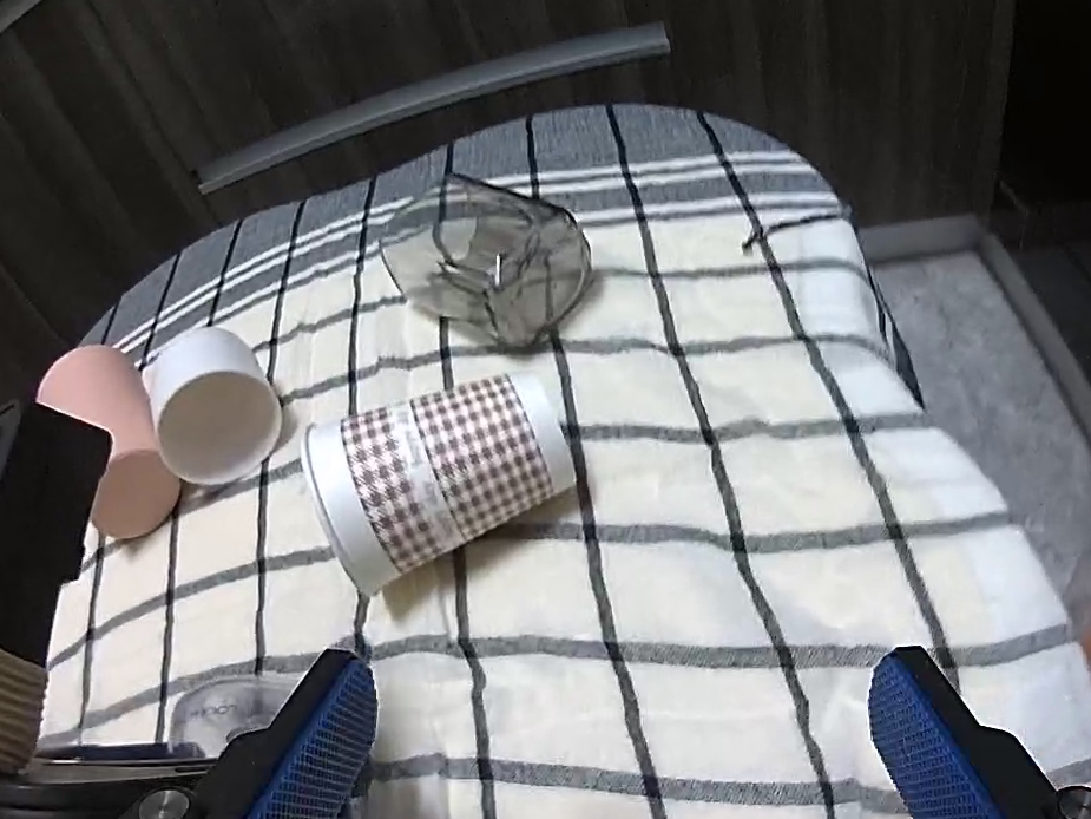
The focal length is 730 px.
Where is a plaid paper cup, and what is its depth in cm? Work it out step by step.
Pixel: (411, 479)
Endpoints: (319, 518), (561, 434)
Span in the image = √((561 − 319)² + (518 − 434)²) = 256 px
True span ≈ 9.3 cm
Depth = focal length × true span ÷ span in the image = 730 × 9.3 ÷ 256 = 26.5 cm
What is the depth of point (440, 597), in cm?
28.3
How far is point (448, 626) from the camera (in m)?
0.28
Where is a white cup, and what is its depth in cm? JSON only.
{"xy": [214, 400], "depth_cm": 31.4}
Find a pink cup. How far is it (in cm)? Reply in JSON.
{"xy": [96, 384], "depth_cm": 32.5}
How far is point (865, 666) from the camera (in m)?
0.23
